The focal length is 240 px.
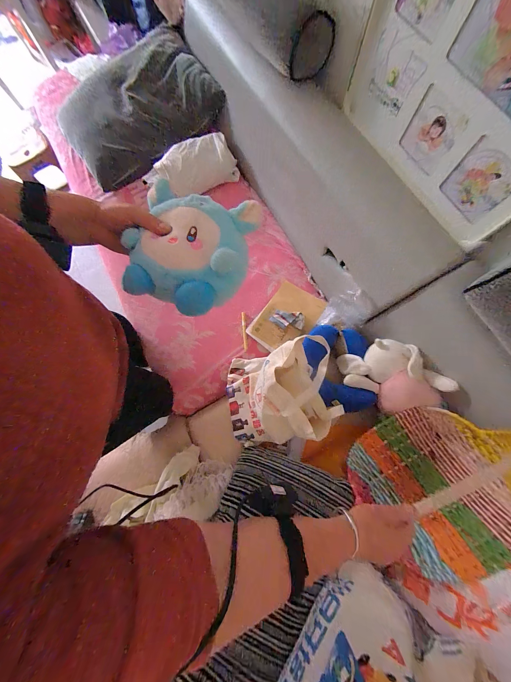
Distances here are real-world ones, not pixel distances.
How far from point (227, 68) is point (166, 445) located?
136.2cm

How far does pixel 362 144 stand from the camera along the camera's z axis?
750 millimetres

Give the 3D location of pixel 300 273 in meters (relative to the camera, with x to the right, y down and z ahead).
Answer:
(0.169, -0.258, 0.918)

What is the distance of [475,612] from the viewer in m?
0.47

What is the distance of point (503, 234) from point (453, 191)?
0.16m

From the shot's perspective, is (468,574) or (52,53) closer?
(468,574)

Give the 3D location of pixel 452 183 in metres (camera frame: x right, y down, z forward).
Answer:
(0.471, -0.376, 0.577)

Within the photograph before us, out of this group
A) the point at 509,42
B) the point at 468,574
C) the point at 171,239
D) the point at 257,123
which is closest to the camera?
the point at 171,239

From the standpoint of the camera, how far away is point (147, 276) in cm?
33.8

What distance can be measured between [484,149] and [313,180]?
0.63m

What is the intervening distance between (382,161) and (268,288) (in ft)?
1.67

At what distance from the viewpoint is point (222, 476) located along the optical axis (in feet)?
2.39

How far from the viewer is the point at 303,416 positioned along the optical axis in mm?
606

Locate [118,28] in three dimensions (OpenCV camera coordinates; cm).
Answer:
(-62.6, -142.3, 107.5)

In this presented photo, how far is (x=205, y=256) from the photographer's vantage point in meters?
0.32

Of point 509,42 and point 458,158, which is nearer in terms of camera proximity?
point 509,42

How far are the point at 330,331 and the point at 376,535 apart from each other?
532mm

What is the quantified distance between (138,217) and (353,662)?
786mm

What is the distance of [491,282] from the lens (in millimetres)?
468

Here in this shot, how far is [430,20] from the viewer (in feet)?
1.54

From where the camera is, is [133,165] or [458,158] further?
[133,165]

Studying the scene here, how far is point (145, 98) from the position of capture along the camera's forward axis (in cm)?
94.9

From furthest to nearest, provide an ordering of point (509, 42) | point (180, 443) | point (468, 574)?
point (180, 443) → point (468, 574) → point (509, 42)
